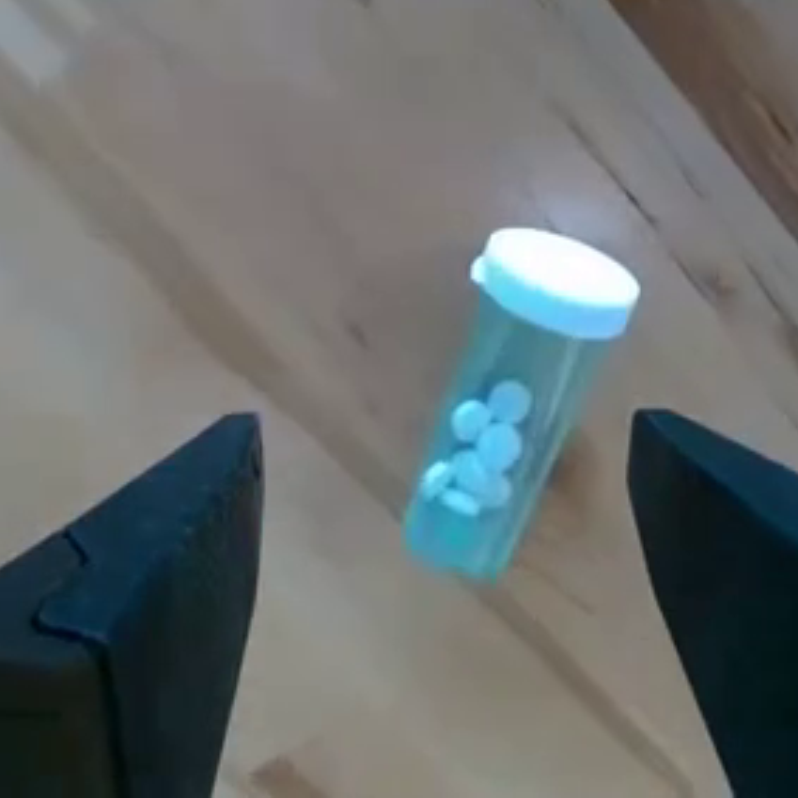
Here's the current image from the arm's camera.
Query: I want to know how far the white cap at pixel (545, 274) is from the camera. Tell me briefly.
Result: The camera sees the white cap at pixel (545, 274) at a depth of 15.2 cm.
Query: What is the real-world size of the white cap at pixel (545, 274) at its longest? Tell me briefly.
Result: Physically, the white cap at pixel (545, 274) is about 2.6 cm in length.
